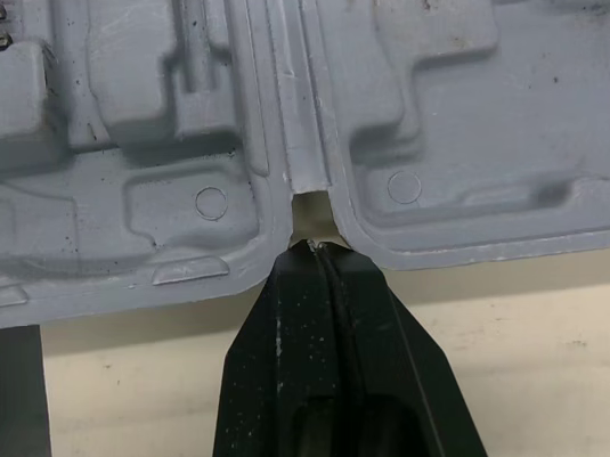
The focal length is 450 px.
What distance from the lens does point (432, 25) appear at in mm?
108

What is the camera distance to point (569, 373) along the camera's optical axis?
113mm

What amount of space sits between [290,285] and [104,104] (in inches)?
2.25

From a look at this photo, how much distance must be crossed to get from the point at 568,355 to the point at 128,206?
4.49 inches

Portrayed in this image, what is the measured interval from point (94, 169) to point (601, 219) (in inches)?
4.62

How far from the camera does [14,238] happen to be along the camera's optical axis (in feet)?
0.333

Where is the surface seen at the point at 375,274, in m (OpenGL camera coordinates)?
(0.012, -0.008, -0.077)

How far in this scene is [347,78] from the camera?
0.322 feet

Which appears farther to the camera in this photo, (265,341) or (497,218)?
(497,218)

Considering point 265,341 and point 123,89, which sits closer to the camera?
point 265,341

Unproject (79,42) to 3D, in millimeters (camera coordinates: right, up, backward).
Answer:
(-55, 45, -104)

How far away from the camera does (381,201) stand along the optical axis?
4.22 inches

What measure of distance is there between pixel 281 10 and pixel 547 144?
73mm

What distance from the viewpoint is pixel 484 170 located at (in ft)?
0.368

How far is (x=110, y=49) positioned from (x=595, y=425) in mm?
144

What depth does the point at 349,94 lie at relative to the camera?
0.098 meters

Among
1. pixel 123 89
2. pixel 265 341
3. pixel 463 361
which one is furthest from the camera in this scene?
pixel 463 361

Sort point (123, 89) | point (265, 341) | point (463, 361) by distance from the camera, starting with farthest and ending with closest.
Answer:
1. point (463, 361)
2. point (123, 89)
3. point (265, 341)

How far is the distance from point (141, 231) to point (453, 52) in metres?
0.087

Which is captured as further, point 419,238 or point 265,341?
point 419,238

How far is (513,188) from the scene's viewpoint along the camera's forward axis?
4.40 inches

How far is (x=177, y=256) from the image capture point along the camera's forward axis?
3.87 inches

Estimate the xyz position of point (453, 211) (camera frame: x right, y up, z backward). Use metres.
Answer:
(0.036, 0.004, -0.109)
